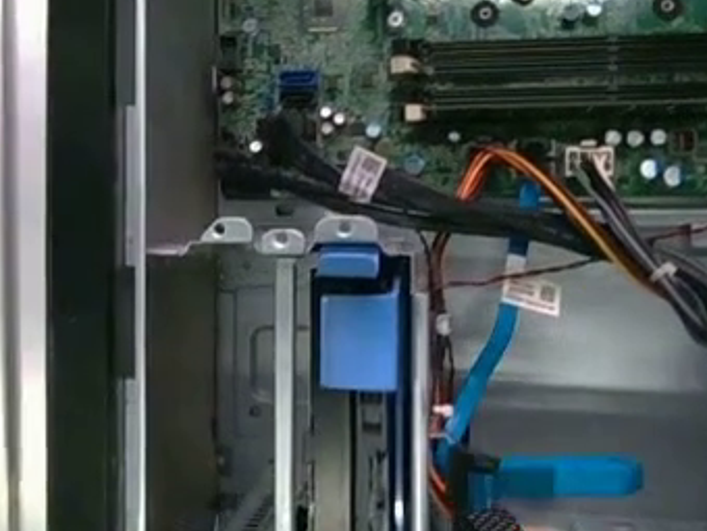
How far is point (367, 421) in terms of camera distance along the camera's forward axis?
0.795ft

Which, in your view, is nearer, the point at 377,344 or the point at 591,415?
the point at 377,344

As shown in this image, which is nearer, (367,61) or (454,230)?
(454,230)

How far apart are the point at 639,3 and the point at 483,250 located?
0.13 metres

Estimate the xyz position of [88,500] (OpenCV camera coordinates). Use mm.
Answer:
(-73, 65, 224)

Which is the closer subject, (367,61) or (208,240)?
(208,240)

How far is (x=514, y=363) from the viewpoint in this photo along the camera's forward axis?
0.38 m

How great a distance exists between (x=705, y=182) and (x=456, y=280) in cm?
11.6

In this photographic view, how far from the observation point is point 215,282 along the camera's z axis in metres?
0.39

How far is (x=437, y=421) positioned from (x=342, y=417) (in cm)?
8.2

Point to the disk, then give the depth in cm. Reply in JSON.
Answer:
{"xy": [360, 486], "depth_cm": 23.8}

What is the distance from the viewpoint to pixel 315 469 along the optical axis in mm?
238

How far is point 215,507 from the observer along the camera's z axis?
379 mm

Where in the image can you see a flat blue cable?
(518, 475)

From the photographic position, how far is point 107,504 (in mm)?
225

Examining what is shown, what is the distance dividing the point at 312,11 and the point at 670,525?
0.28m

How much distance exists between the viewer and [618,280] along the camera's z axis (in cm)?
37.7

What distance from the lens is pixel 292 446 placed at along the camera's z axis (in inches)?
9.36

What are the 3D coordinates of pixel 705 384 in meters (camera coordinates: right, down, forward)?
(0.153, 0.051, 0.374)
